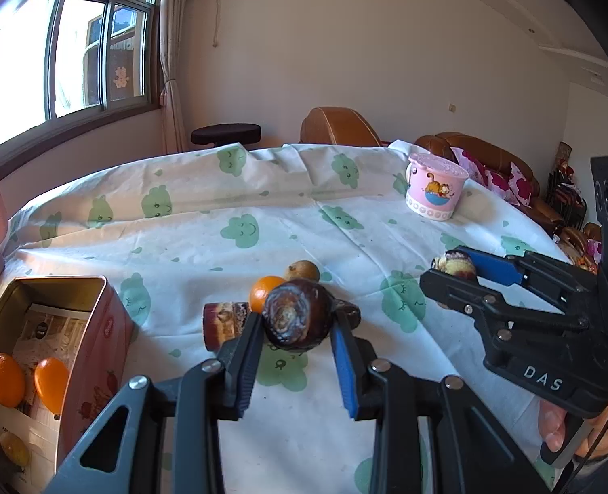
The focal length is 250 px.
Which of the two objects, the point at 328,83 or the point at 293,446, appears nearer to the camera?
the point at 293,446

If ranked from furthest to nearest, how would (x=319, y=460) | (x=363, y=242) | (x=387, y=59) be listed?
(x=387, y=59)
(x=363, y=242)
(x=319, y=460)

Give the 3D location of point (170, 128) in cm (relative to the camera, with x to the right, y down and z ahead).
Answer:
(-116.5, -106.2, 177.5)

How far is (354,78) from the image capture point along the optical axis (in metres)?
1.930

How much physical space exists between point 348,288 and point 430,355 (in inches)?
3.65

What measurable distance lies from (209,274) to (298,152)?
0.250 metres

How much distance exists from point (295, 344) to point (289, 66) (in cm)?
245.3

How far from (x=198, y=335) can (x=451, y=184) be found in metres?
0.363

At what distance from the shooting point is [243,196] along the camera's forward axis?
0.320m

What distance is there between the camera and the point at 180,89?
1.765 m

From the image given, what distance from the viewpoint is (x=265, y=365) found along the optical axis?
14.8 cm

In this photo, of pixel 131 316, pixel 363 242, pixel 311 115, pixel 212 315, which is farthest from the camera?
pixel 311 115

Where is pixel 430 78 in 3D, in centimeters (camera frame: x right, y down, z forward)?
(132.5, -175.8, 187.2)

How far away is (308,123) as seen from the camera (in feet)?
5.476

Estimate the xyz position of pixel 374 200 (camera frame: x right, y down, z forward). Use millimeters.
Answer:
(110, -73, 371)

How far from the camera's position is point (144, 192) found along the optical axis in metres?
0.278

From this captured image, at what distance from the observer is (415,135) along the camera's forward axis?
7.432 ft

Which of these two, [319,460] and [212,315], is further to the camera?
[212,315]

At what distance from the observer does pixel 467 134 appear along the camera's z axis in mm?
2213

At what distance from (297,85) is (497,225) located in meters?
2.247

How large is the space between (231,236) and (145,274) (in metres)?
0.103

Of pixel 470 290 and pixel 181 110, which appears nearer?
pixel 470 290

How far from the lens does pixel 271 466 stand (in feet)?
0.303
